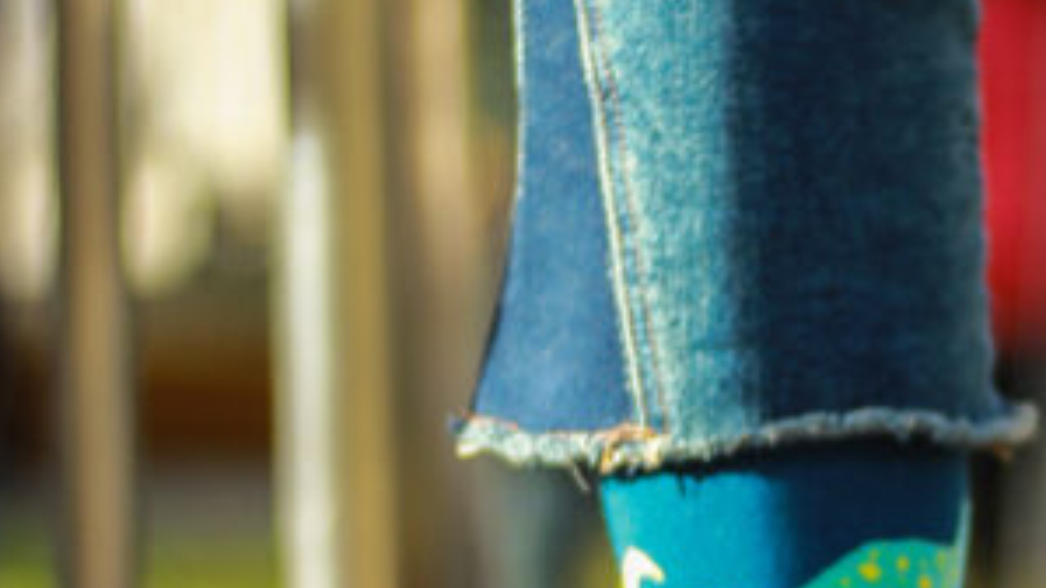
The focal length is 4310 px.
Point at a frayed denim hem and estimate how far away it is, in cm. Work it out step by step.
Location: (739, 446)
Edges: (460, 453), (1033, 425)
Span in the image = sqrt((1033 - 460)^2 + (453 - 425)^2) = 574 px
Actual span: about 13.0 cm
Depth = focal length * actual span / span in the image = 4310 * 13.0 / 574 = 97.6 cm
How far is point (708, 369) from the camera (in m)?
0.963
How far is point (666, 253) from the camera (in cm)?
96.1
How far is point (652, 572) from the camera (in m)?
0.987
